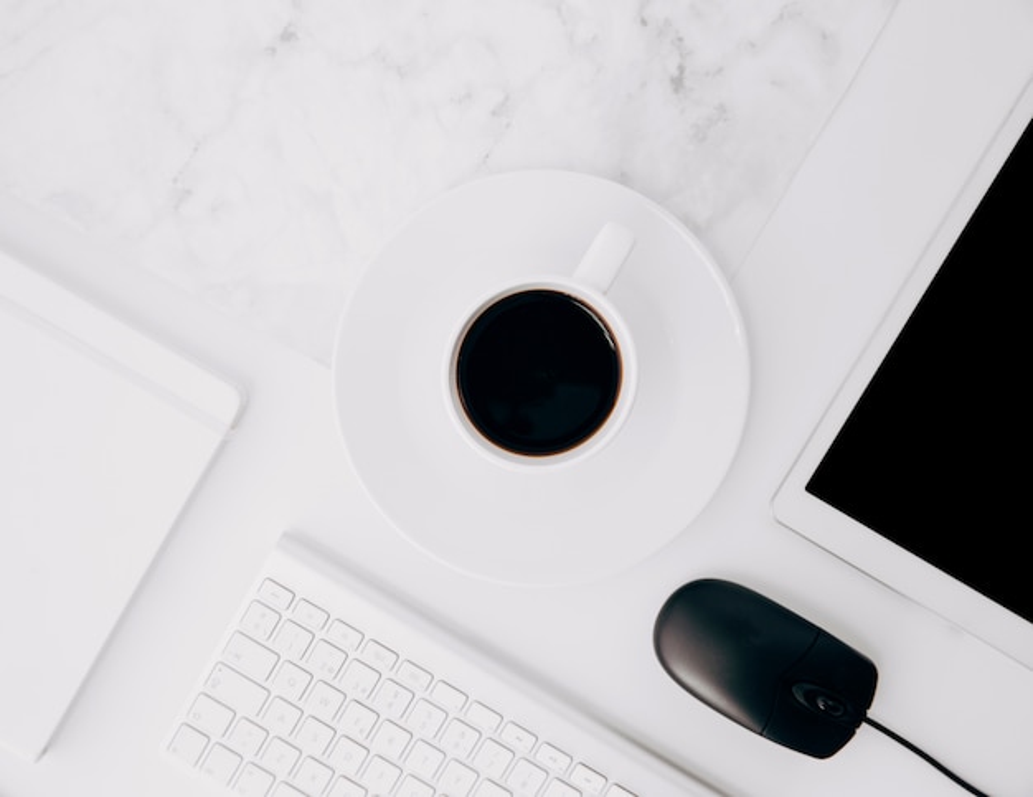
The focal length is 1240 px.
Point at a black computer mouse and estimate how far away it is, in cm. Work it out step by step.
Location: (764, 665)
Endpoints: (660, 609), (862, 720)
Apparent span = √((862 − 660)² + (720 − 609)²) = 230 px
Physical span ≈ 10.4 cm
Distance = focal length × physical span / apparent span = 1240 × 10.4 / 230 = 56.1 cm
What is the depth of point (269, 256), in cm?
58.9
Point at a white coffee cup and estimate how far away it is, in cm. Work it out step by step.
Location: (547, 363)
Endpoints: (489, 456), (627, 230)
Apparent span = √((627 − 489)² + (456 − 230)²) = 265 px
Physical span ≈ 11.5 cm
Distance = focal length × physical span / apparent span = 1240 × 11.5 / 265 = 53.8 cm
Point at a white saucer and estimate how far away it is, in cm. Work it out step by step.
Location: (584, 489)
Endpoints: (344, 314), (733, 452)
Apparent span = √((733 − 344)² + (452 − 314)²) = 413 px
Physical span ≈ 18.5 cm
Distance = focal length × physical span / apparent span = 1240 × 18.5 / 413 = 55.5 cm
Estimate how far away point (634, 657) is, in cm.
58.5
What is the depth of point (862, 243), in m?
0.563
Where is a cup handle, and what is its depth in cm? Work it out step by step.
Location: (604, 256)
Endpoints: (588, 286), (624, 226)
Apparent span = √((624 − 588)² + (286 − 226)²) = 70 px
Physical span ≈ 2.8 cm
Distance = focal length × physical span / apparent span = 1240 × 2.8 / 70 = 49.6 cm
